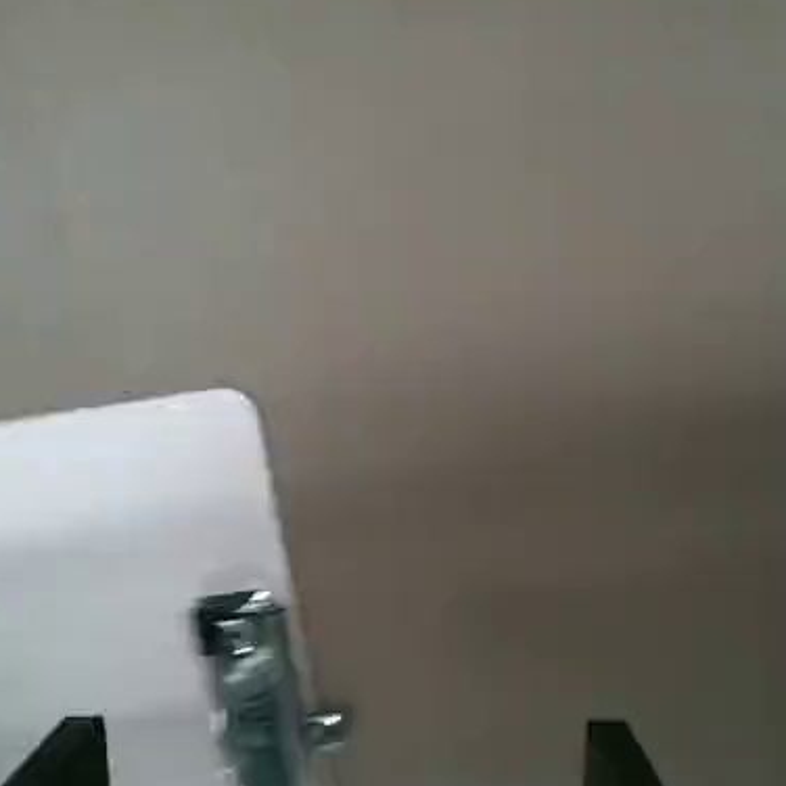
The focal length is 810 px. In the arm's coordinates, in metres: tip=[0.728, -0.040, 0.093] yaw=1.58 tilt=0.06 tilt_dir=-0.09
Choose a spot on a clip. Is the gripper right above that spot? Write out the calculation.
Clip: pixel (256, 734)
Spot straight below the gripper: (374, 578)
Error right in the picture ≈ -0.038 m
Error up in the picture ≈ -0.052 m
Picture right, in the arm's axes = (cos(yaw), sin(yaw)) = (cos(1.58), sin(1.58)) = (-0.009, 1.000)
Picture up, in the arm's axes = (-sin(yaw), cos(yaw)) = (-1.000, -0.009)
Move = error right * picture right + error up * picture up = -0.038 * (-0.009, 1.000) + (-0.052) * (-1.000, -0.009) = (0.052, -0.038) m
Goal = tip + move = (0.728, -0.040) + (0.052, -0.038) = (0.780, -0.078) m
Length of the move = sqrt(0.052^2 + (-0.038)^2) = 0.064 m
Lined up (within 0.02 m)? 0.064 >= 0.02, so no
